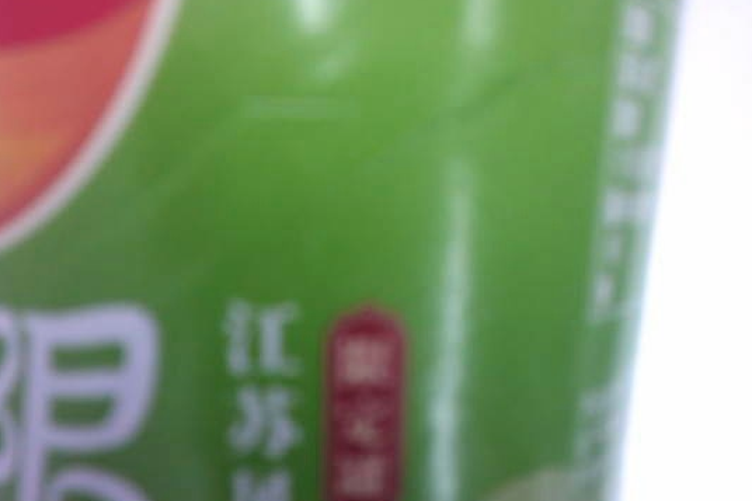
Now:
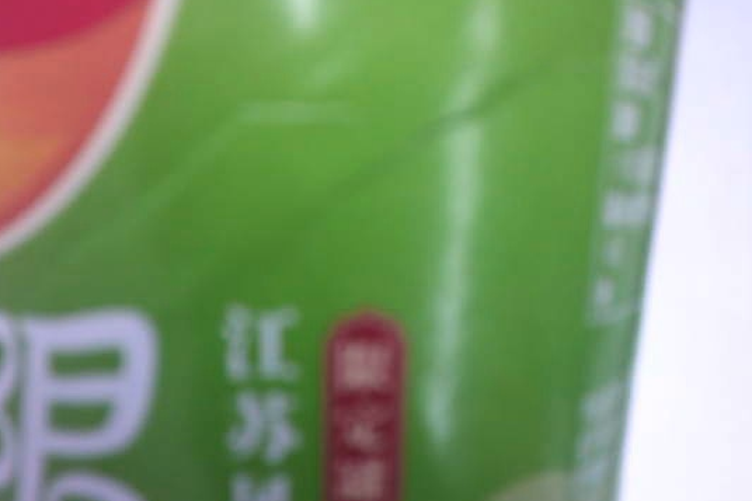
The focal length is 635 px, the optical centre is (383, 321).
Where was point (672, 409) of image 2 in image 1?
out of view
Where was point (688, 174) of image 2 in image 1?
out of view
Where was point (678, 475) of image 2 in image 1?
out of view
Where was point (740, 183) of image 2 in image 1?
out of view
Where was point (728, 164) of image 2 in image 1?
out of view
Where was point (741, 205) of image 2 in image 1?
out of view
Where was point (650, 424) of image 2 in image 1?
out of view
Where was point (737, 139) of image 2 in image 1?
out of view
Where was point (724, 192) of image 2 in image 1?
out of view
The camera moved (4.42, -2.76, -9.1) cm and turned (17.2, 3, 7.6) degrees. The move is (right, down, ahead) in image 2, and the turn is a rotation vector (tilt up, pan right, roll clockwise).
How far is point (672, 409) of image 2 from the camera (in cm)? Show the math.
Match in image 1: out of view, so can't triangulate
Depth ≈ 28.7 cm
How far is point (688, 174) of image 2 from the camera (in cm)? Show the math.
Match in image 1: out of view, so can't triangulate
Depth ≈ 30.0 cm
